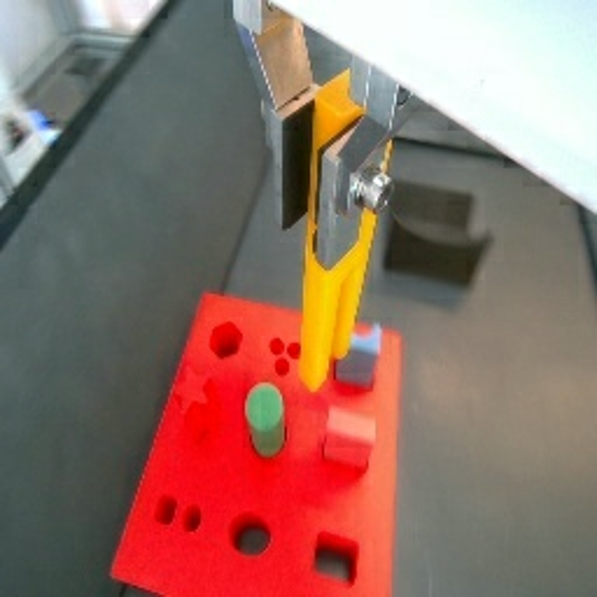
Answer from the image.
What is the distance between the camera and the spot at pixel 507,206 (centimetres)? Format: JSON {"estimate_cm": 56.2}
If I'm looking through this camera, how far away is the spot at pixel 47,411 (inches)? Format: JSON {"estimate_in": 12.6}
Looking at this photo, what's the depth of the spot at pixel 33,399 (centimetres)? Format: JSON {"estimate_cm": 31.4}
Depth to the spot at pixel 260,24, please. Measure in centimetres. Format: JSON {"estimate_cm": 10.9}
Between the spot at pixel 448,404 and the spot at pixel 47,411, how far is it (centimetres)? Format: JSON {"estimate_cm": 40.8}
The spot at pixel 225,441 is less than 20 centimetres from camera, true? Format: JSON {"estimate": false}
